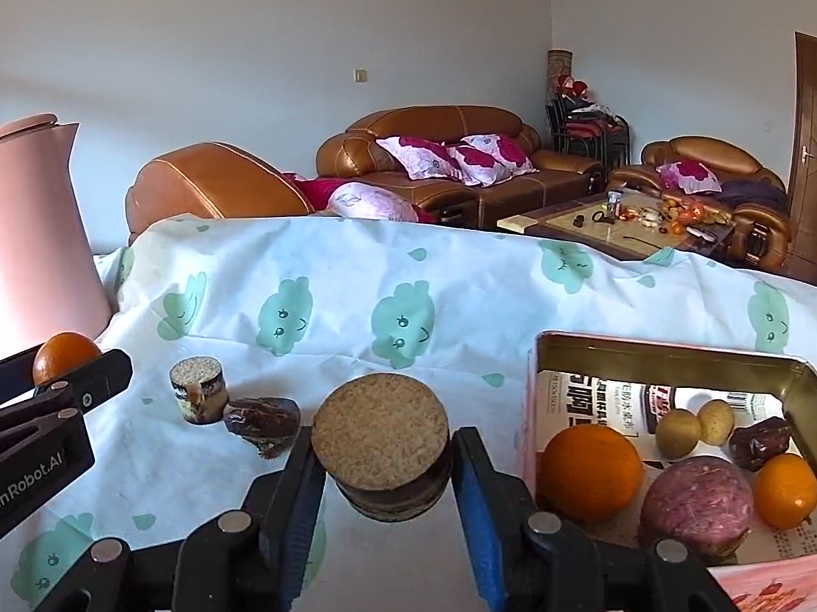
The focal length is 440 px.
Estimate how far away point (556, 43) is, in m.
3.675
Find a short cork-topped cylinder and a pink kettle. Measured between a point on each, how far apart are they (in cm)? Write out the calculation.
Short cork-topped cylinder: at (381, 432), depth ≈ 10.6 cm
Pink kettle: at (26, 163), depth ≈ 24.9 cm
Offset across the image ≈ 33.6 cm
Depth offset = 24.9 − 10.6 = 14.3 cm
Distance = √(offset across the image² + depth offset²) = √(33.6² + 14.3²) = 36.5 cm
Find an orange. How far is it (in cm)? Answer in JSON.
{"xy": [590, 474], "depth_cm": 15.7}
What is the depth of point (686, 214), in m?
1.643
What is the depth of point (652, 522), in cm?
13.6
